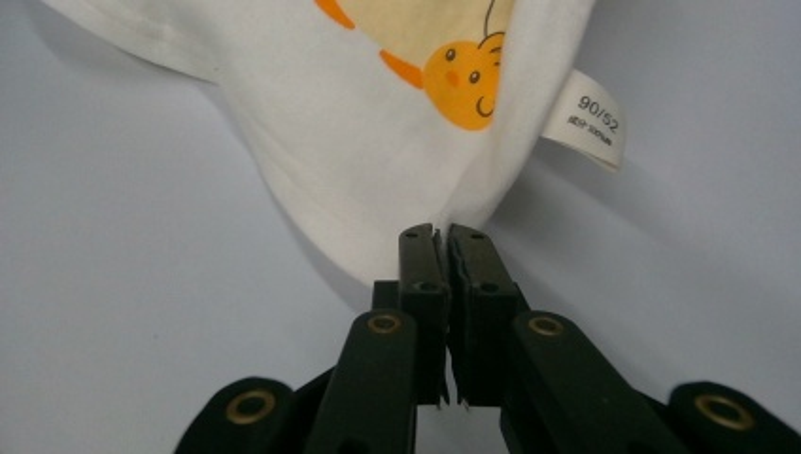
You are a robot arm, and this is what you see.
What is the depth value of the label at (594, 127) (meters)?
0.102 m
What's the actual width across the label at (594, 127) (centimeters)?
1.9 cm
